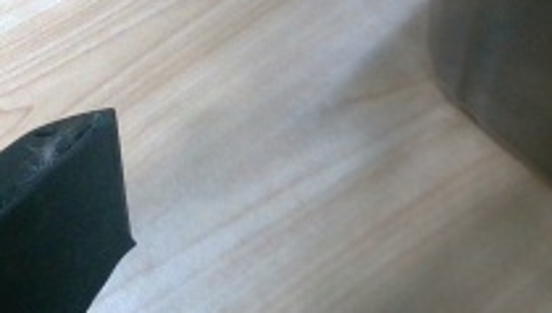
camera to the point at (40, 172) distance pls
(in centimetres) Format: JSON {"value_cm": 7.4}
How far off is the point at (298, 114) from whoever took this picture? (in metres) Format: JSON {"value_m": 0.170}
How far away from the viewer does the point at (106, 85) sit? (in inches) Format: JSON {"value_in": 7.1}
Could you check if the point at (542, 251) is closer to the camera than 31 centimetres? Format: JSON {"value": true}
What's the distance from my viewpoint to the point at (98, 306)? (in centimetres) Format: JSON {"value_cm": 15.4}
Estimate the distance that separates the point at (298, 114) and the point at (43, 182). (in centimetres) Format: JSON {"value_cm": 10.4}
